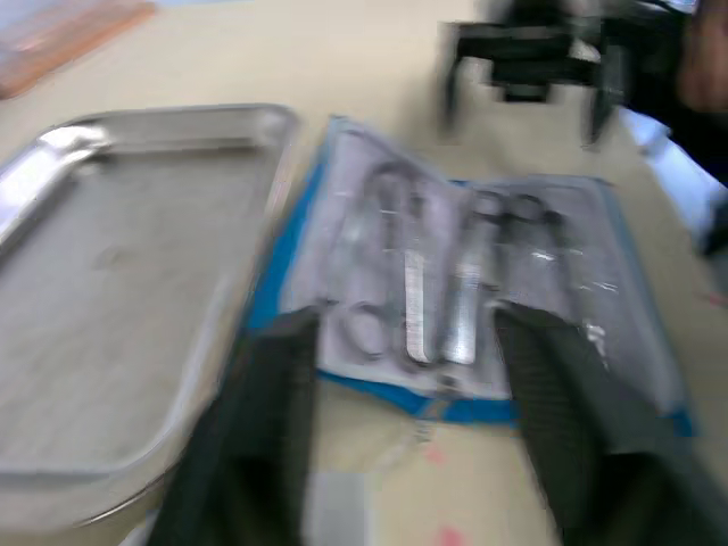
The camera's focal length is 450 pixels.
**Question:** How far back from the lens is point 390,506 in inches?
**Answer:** 6.2 inches.

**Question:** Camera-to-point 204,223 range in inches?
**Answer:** 11.5 inches.

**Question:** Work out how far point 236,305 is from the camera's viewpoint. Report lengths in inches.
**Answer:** 9.2 inches.

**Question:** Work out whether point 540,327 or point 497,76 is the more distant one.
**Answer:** Point 497,76.

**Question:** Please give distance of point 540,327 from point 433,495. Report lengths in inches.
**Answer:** 4.1 inches.

